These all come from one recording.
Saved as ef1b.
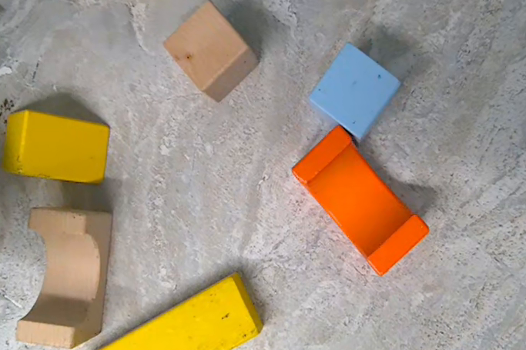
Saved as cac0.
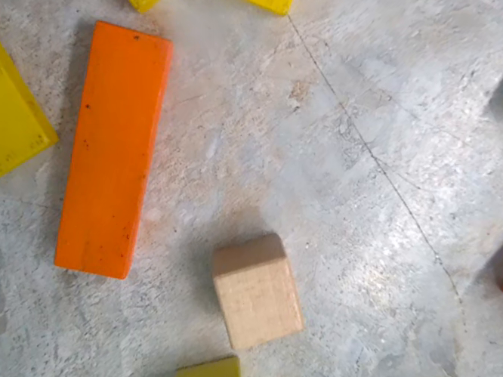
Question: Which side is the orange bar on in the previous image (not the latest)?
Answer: right

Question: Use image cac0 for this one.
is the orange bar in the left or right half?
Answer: left

